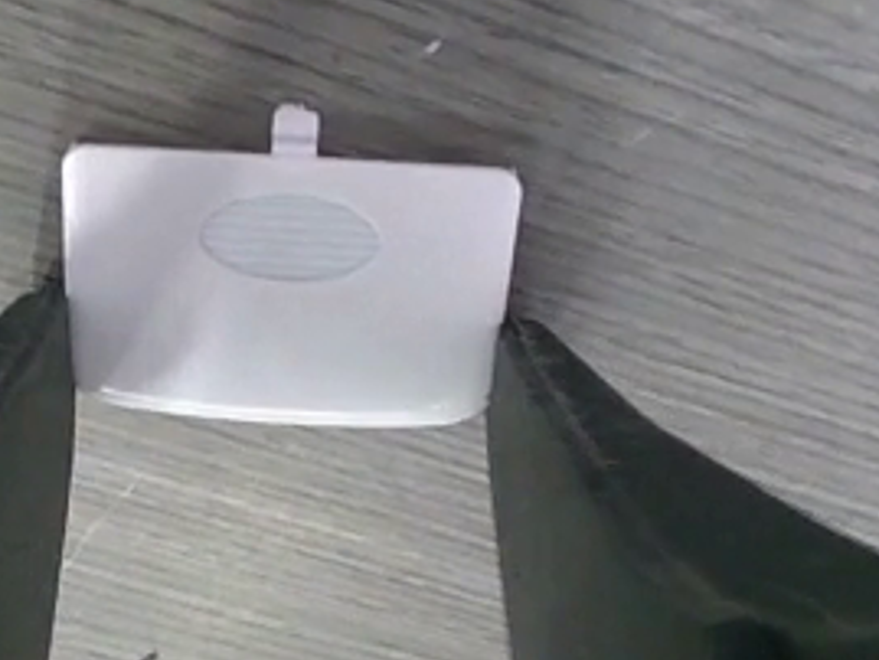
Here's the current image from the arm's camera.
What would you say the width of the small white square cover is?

The estimated width of the small white square cover is 4.8cm.

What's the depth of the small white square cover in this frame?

The small white square cover lies at roughly 14.1cm from the camera.

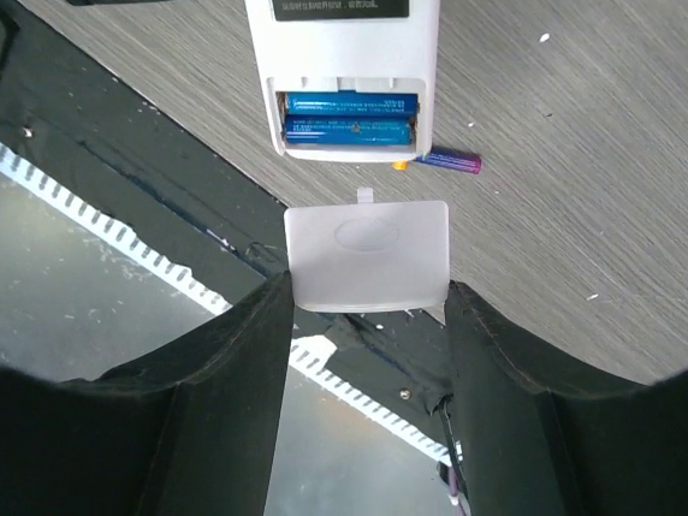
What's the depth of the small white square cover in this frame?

The small white square cover lies at roughly 14.2cm from the camera.

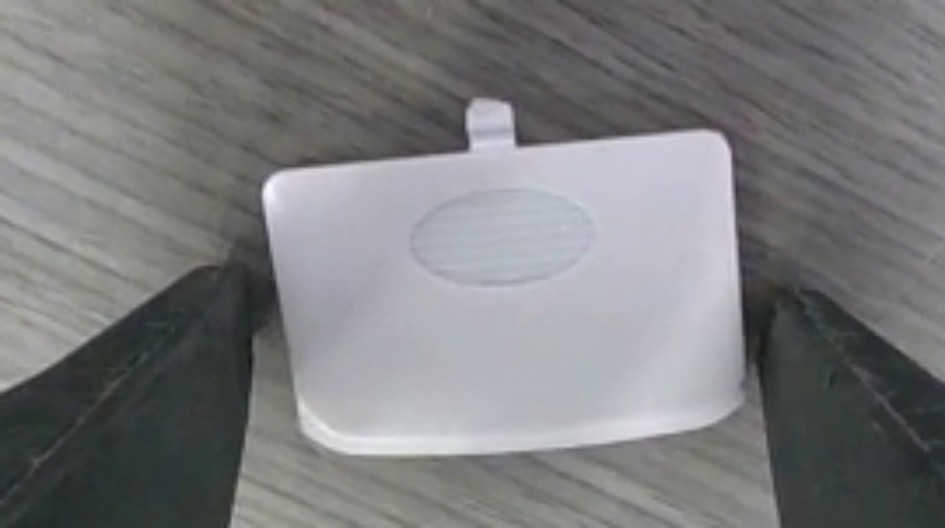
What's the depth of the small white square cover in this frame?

The small white square cover lies at roughly 14.5cm from the camera.

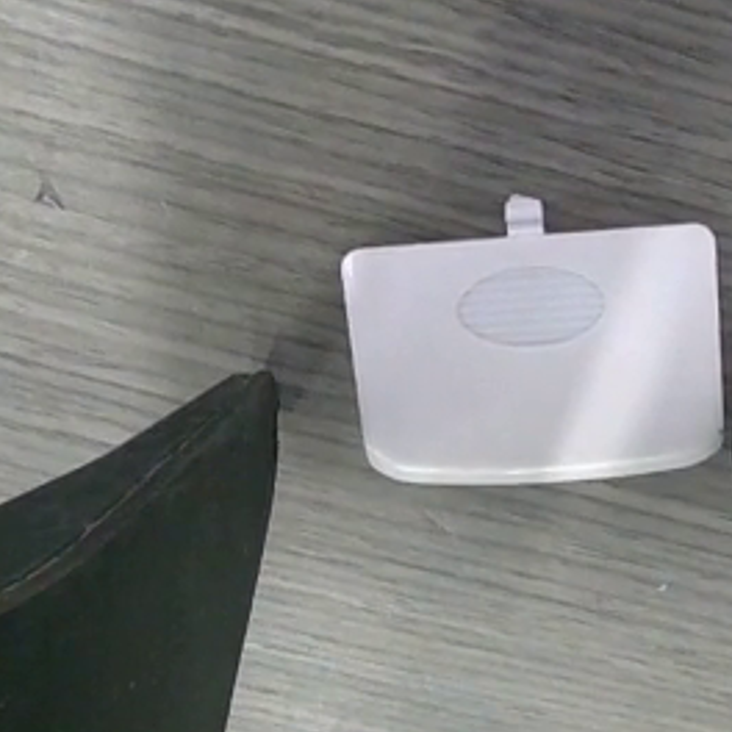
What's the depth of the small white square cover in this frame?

The small white square cover lies at roughly 14.2cm from the camera.

